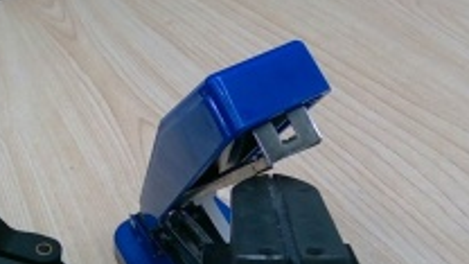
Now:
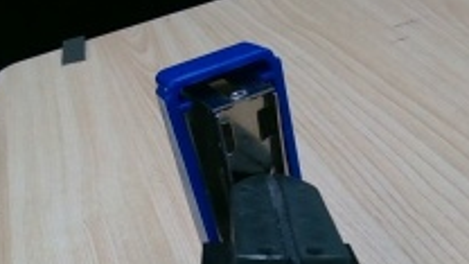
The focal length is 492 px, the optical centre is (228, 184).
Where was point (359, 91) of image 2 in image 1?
[242, 26]
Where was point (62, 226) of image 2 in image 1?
out of view
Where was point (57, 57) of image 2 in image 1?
out of view
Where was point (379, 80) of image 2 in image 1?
[259, 17]
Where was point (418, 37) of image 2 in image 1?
out of view
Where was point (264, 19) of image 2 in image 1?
out of view
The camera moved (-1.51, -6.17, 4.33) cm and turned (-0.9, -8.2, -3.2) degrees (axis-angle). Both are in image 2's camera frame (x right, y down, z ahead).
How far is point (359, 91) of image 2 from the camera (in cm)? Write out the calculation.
In image 1: (242, 26)
Lens distortion: small
Without the rotation = (242, 26) rotated by (0.9, 8.2, 3.2) degrees = (323, 18)
Shift in y = 18 − 91 = -73 px
Pixels from centre = 18 − 184 = -166 px
Depth = (focal length × move down − pixels from centre × move ahead) / shift = (492 × (-6.17) − (-166) × 4.33) / (-73) = (-3035.64 − (-718.78)) / (-73) = -2316.86 / (-73) = 31.7 cm
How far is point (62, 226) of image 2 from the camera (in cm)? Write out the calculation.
In image 1: out of view, so can't triangulate
Estimated depth ≈ 26.7 cm
